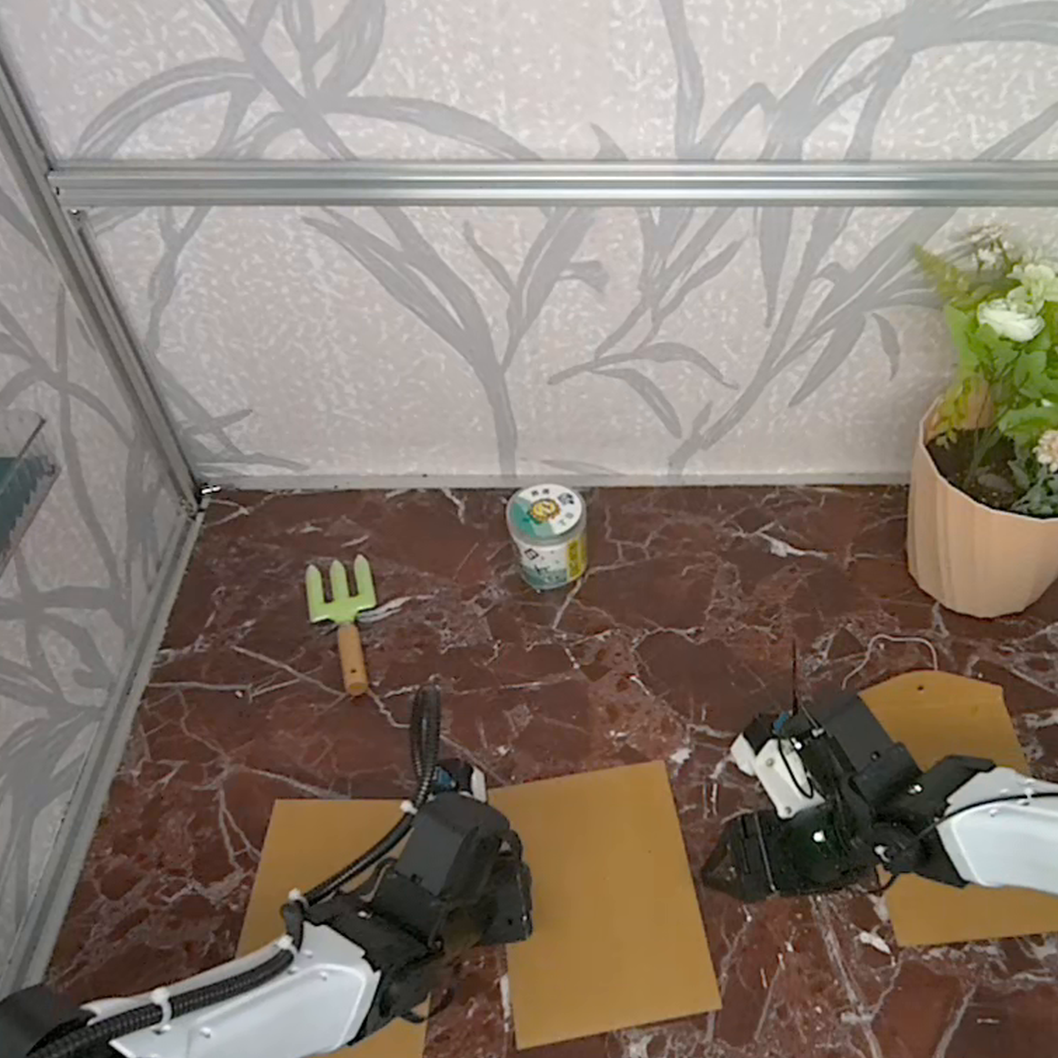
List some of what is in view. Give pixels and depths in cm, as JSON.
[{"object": "green artificial plant", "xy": [1044, 359], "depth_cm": 92.8}]
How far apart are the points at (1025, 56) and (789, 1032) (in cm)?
85.1
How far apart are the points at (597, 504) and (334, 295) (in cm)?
36.7
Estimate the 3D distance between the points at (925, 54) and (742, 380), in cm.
37.8
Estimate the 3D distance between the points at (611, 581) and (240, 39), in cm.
61.7
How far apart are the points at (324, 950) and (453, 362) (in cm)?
69.9
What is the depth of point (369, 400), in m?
1.183
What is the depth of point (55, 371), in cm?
101.3
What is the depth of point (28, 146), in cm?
90.9
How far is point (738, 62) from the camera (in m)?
0.903
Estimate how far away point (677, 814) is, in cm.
95.3
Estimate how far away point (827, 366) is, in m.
1.157
